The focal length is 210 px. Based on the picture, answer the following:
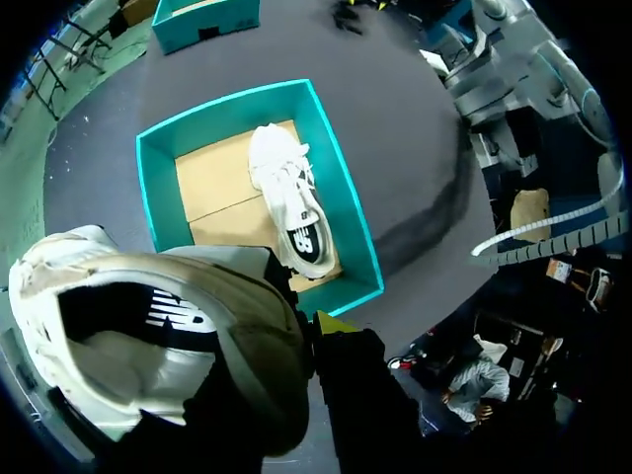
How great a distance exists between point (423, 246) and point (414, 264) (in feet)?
0.173

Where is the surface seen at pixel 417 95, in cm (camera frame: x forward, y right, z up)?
(47.9, 33.9, 44.2)

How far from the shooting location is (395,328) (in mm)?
475

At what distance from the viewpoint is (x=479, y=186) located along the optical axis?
533 mm

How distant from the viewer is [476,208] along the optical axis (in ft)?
1.735

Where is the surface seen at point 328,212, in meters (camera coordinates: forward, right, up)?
(0.400, 0.037, 0.045)

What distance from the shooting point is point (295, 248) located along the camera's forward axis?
0.364m

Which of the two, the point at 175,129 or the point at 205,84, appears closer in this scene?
the point at 175,129

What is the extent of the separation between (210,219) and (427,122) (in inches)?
24.92

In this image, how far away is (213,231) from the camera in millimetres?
378

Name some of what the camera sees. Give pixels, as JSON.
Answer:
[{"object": "white shoe", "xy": [137, 346]}]

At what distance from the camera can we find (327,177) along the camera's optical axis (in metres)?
0.345

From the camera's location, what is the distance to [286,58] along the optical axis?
0.401 meters

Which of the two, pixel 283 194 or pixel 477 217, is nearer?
pixel 283 194

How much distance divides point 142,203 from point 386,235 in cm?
55.6

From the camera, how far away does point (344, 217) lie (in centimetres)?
34.1

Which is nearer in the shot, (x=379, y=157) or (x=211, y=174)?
(x=211, y=174)

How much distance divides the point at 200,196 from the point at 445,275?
2.141ft
